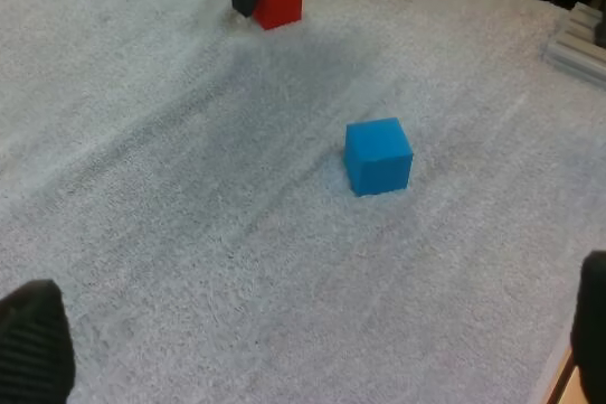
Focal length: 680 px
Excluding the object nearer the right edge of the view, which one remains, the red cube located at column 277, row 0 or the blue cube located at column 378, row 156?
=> the red cube
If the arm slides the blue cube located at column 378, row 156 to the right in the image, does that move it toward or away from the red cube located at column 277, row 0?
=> away from
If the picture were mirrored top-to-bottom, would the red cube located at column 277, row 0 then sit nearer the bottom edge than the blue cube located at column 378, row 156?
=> yes
